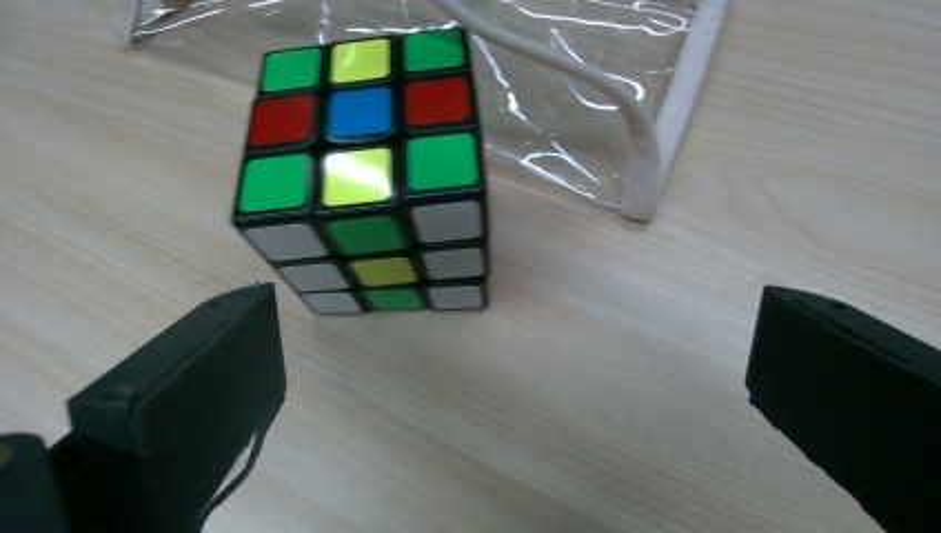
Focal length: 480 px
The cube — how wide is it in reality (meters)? 0.054
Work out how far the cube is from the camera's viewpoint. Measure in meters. 0.106
